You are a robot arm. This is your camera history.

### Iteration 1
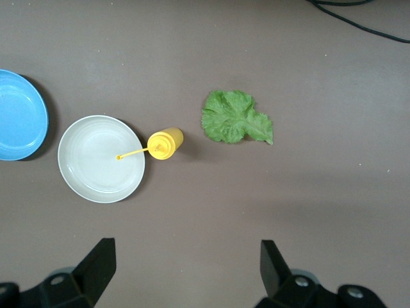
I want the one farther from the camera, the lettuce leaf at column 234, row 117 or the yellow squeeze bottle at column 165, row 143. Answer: The lettuce leaf

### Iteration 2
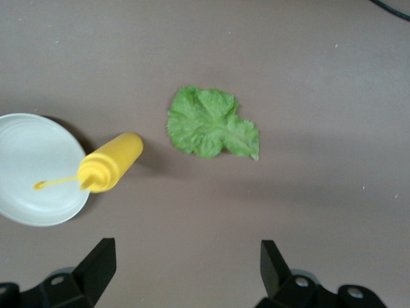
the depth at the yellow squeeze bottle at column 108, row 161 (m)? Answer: 0.287 m
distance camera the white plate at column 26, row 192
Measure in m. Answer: 0.441 m
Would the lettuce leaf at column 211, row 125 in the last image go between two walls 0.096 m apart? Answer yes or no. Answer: No
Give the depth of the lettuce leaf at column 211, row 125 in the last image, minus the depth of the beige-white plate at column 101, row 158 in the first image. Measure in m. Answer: -0.168 m
